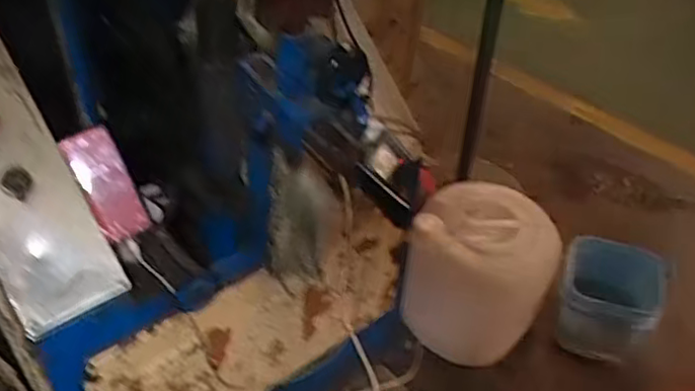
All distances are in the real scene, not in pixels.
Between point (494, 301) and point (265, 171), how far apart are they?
74.3 cm

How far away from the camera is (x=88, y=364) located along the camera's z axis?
813 mm

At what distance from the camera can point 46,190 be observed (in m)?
0.779

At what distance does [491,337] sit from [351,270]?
0.573 metres

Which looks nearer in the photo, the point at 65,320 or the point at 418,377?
the point at 65,320

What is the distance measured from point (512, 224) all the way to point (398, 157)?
0.500 meters

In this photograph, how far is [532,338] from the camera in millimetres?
1534

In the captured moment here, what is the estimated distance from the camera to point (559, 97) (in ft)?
6.263

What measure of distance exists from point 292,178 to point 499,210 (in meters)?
0.626

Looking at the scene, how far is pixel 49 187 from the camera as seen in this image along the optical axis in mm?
780

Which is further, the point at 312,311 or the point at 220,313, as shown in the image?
the point at 312,311

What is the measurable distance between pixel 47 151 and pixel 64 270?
0.486 ft

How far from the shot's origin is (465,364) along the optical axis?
1528 mm

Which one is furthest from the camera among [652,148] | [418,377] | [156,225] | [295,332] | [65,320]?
[652,148]

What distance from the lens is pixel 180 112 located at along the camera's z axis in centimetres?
93.6

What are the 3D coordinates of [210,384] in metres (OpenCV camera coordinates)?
(-0.212, 0.292, 0.995)

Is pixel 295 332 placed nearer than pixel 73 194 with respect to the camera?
No

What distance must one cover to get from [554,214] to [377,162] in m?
1.215

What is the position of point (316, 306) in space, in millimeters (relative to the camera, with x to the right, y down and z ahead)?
(-52, 188, 1090)

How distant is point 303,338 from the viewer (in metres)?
1.112

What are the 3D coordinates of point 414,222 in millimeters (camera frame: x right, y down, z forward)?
(141, 56, 1352)

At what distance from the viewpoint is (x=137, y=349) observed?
849 mm

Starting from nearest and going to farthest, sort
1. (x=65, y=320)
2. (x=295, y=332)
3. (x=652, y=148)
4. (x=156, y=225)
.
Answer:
(x=65, y=320)
(x=156, y=225)
(x=295, y=332)
(x=652, y=148)
